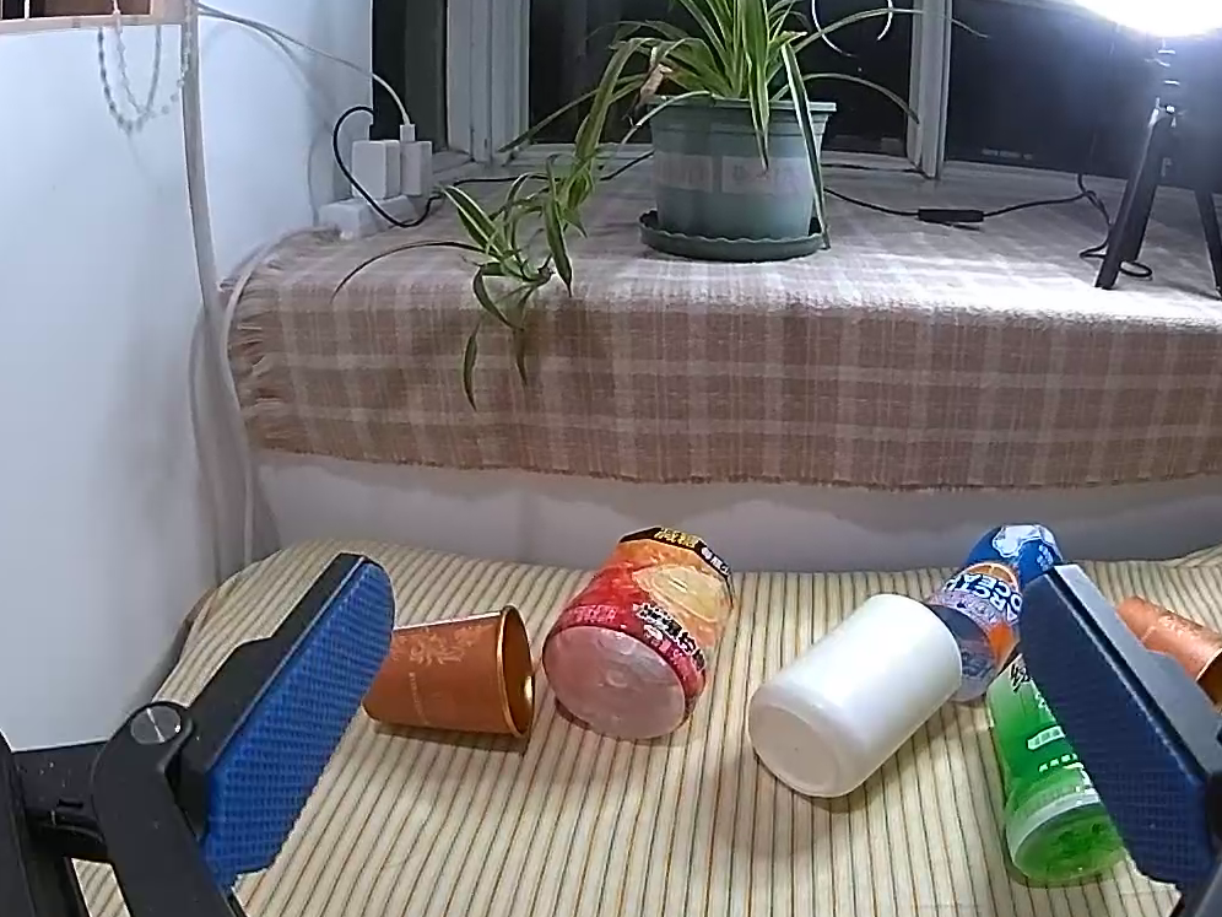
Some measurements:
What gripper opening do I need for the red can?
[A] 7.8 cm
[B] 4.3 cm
A

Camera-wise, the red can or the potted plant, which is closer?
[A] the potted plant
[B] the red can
B

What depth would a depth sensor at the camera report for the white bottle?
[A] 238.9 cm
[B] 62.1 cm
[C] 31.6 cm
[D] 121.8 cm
C

